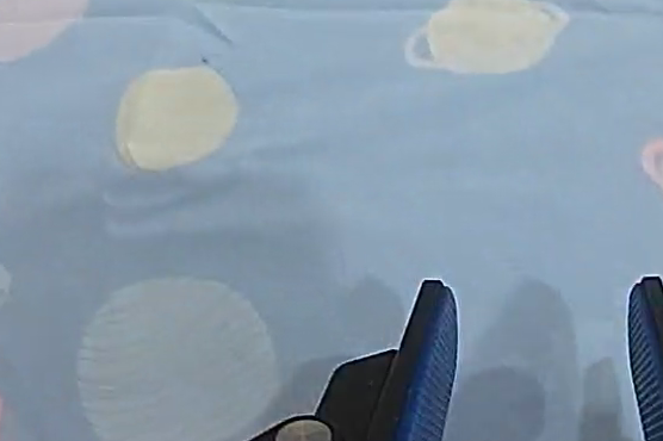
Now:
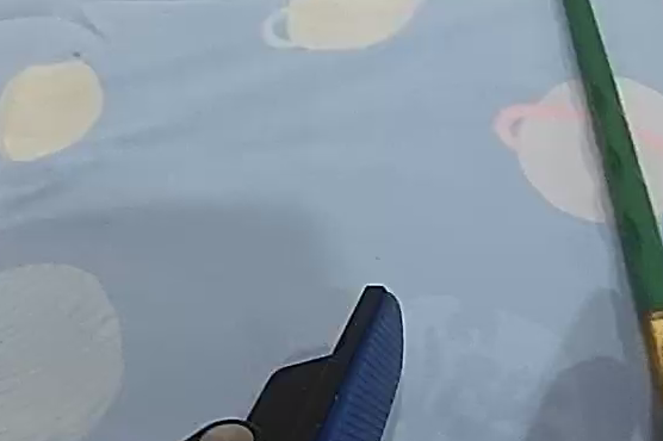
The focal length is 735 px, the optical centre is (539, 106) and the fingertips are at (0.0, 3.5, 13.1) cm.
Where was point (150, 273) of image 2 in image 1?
[304, 291]
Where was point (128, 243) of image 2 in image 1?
[276, 261]
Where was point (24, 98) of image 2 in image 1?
[148, 103]
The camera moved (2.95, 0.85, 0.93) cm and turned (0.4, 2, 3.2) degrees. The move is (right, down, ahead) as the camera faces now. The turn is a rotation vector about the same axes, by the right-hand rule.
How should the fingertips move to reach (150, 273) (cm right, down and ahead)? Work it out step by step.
Same point in image 1: (304, 291)
Lens distortion: too large to triangulate
Depth by eye ≈ 14.0 cm
Right of the camera ≈ -8.4 cm
Down from the camera ≈ 3.6 cm
Offset = (right, down, depth) − fingertips = (-8.4, 3.6, 14.0) − (0.0, 3.5, 13.1) = (-8.4, 0.1, 0.9) cm
Would the fingertips close on that exact spot? no
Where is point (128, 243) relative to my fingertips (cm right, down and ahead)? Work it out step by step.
Same point in image 1: (276, 261)
Lens distortion: too large to triangulate
Depth by eye ≈ 14.3 cm
Right of the camera ≈ -9.2 cm
Down from the camera ≈ 3.1 cm
Offset = (right, down, depth) − fingertips = (-9.2, 3.1, 14.3) − (0.0, 3.5, 13.1) = (-9.2, -0.4, 1.2) cm
Would the fingertips close on that exact spot? no
